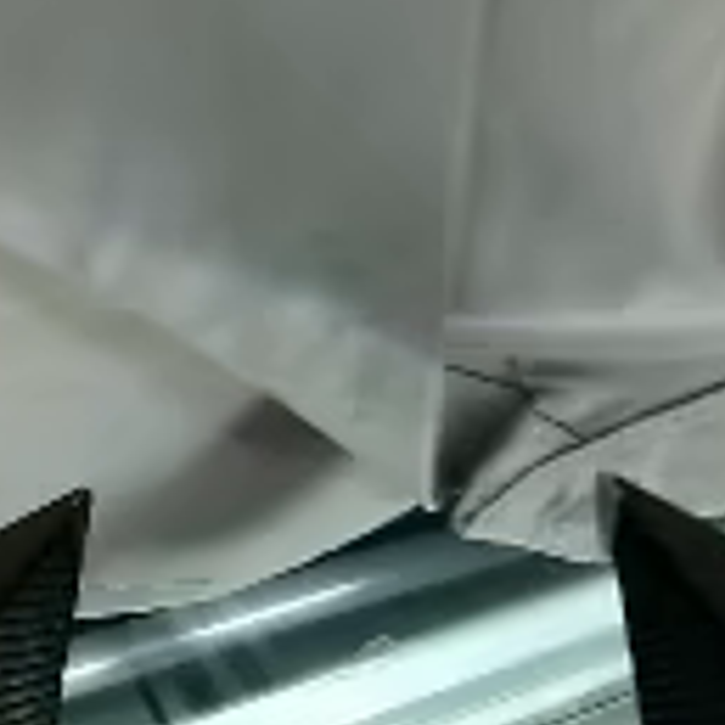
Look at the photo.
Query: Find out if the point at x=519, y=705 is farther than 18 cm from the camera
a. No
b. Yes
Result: b
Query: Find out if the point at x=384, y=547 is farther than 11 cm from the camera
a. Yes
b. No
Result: a
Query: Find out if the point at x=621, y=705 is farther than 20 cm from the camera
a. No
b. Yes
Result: b
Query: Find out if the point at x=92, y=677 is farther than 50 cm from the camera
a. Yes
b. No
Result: b
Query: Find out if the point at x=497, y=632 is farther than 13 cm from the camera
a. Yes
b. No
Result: a
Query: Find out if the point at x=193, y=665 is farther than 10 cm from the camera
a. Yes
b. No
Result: a
